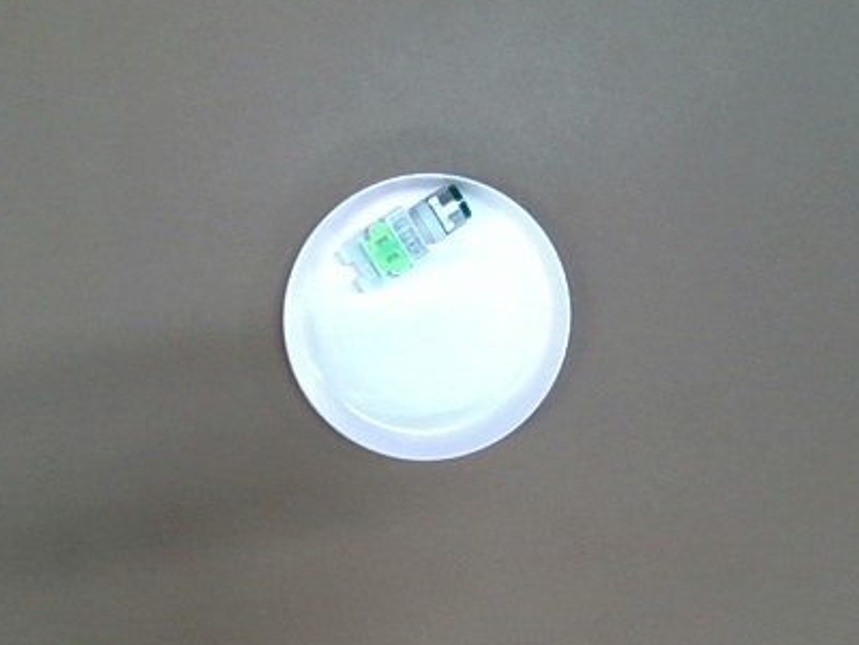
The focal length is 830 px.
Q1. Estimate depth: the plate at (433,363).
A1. Approximately 21.8 inches

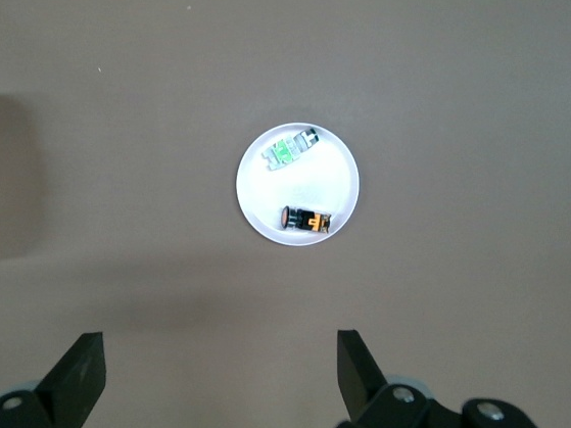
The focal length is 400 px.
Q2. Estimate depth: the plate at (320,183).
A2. Approximately 24.0 inches

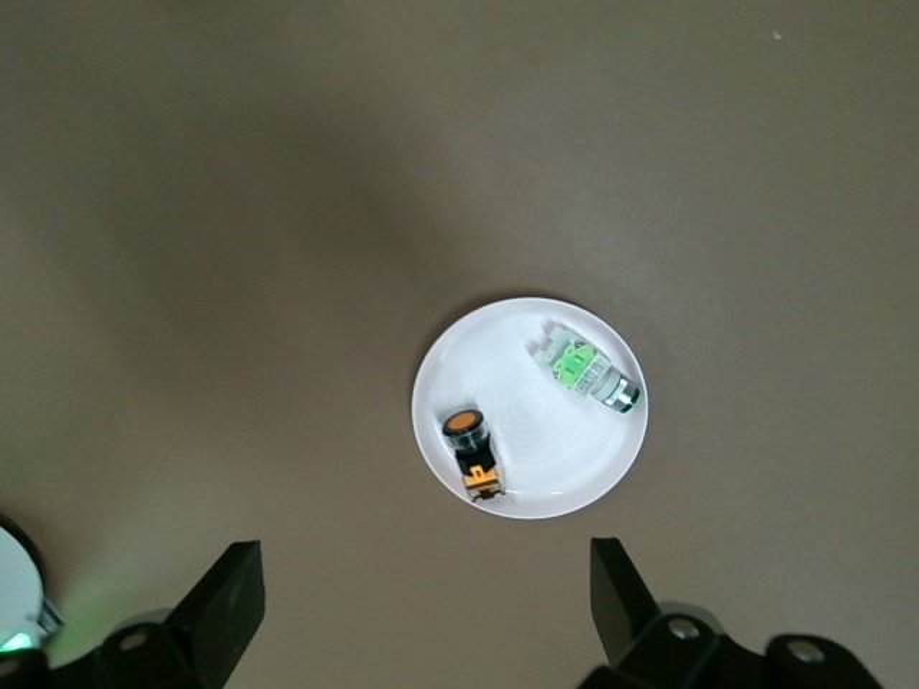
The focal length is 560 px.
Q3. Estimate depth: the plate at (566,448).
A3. Approximately 18.0 inches

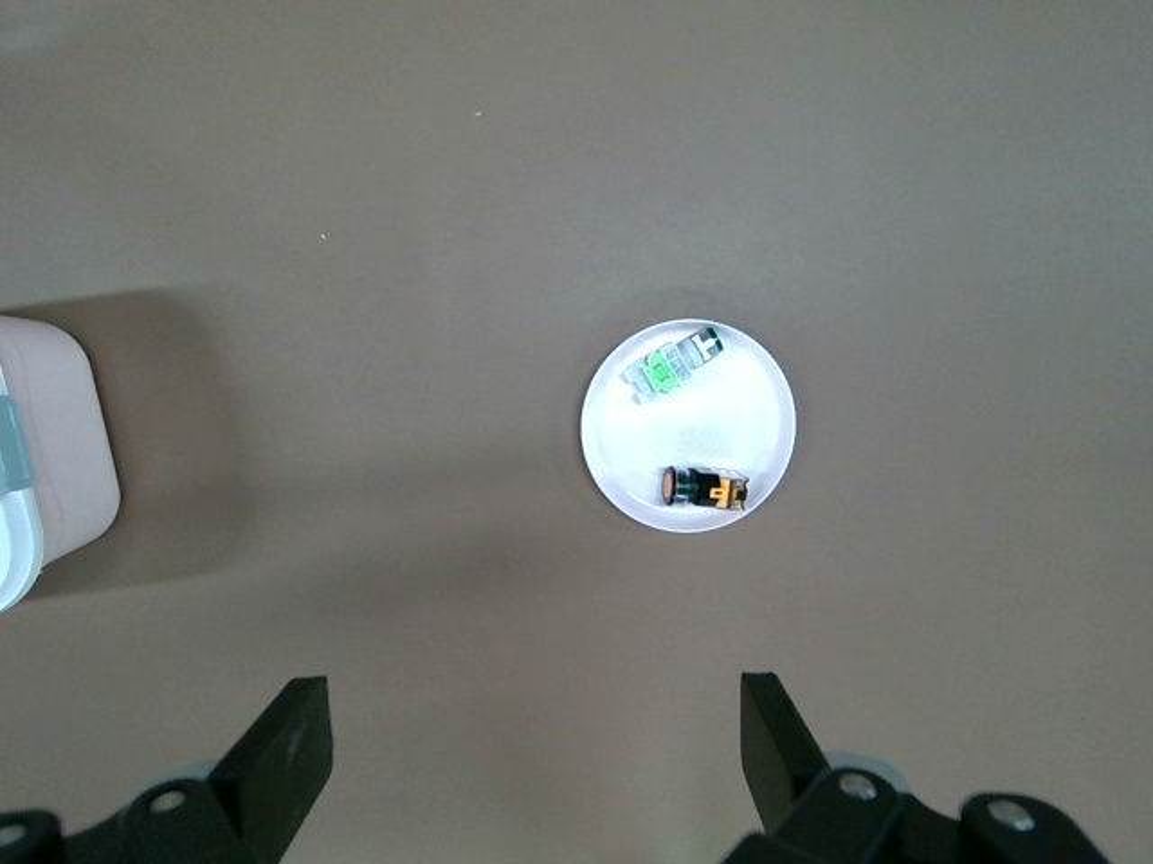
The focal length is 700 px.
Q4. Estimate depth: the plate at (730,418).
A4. Approximately 24.1 inches

